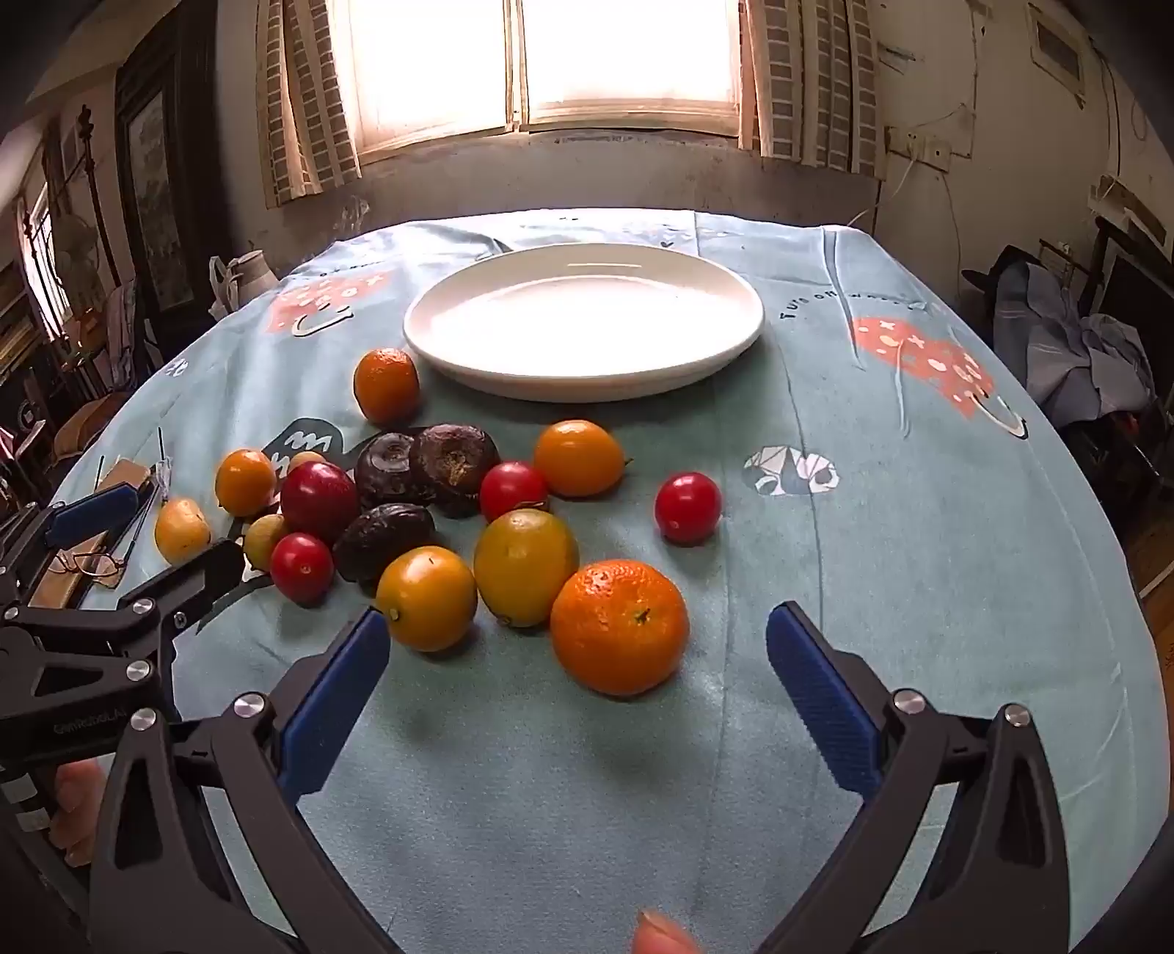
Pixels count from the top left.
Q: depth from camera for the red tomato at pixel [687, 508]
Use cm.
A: approx. 17 centimeters
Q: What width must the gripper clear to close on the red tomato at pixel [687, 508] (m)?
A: approx. 0.03 meters
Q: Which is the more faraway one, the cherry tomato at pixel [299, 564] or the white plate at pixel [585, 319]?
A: the white plate
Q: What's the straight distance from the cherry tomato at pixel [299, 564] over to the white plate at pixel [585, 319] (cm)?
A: approx. 26 centimeters
